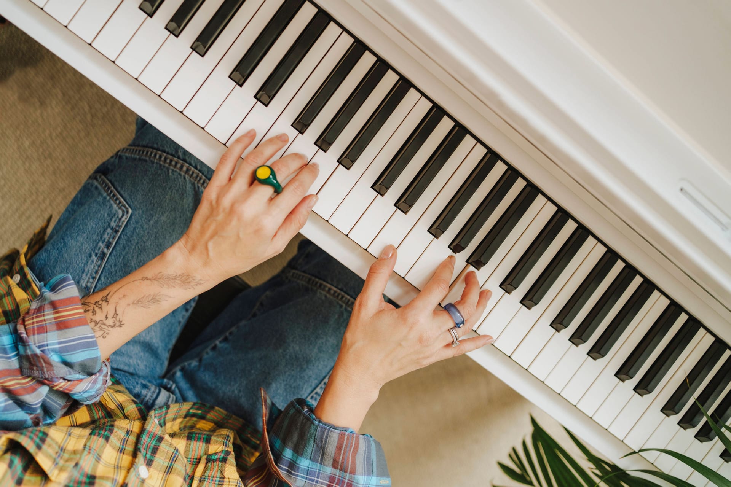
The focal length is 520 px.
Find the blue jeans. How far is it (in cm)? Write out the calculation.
Location: (243, 332)
Endpoints: (79, 192), (321, 390)
Size in pixels = sqrt((321 - 79)^2 + (390 - 192)^2) = 313 px
Actual size ≈ 37.0 cm
Depth = focal length * actual size / size in pixels = 520 * 37.0 / 313 = 61.5 cm
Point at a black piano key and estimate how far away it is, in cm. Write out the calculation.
Location: (292, 58)
Endpoints: (260, 101), (325, 13)
Size in pixels = sqrt((325 - 260)^2 + (101 - 13)^2) = 109 px
Actual size ≈ 9.6 cm
Depth = focal length * actual size / size in pixels = 520 * 9.6 / 109 = 45.8 cm
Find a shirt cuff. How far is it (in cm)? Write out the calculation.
Location: (61, 344)
Endpoints: (41, 285), (82, 402)
Size in pixels = sqrt((82 - 41)^2 + (402 - 285)^2) = 124 px
Actual size ≈ 10.8 cm
Depth = focal length * actual size / size in pixels = 520 * 10.8 / 124 = 45.3 cm
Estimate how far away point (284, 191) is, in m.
0.465
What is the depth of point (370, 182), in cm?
47.7
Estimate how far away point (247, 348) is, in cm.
63.3
